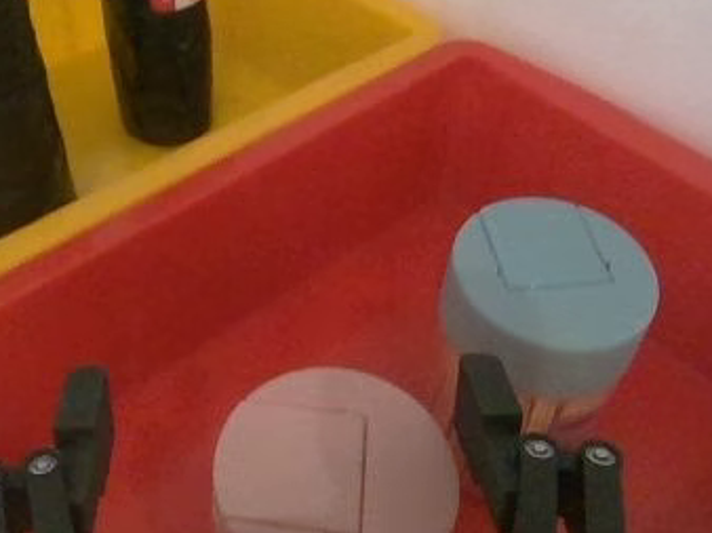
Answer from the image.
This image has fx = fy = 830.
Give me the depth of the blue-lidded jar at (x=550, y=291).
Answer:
19.8 centimeters
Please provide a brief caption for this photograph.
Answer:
Gripper above two lidded containers
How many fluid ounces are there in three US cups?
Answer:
24 US fluid ounces
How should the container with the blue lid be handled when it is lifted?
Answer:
Grip it firmly around its sides and keep it upright, in case the lid is loose.
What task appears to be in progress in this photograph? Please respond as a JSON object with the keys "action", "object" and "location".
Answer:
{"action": "grasping", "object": "pink-lidded container", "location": "red tray"}
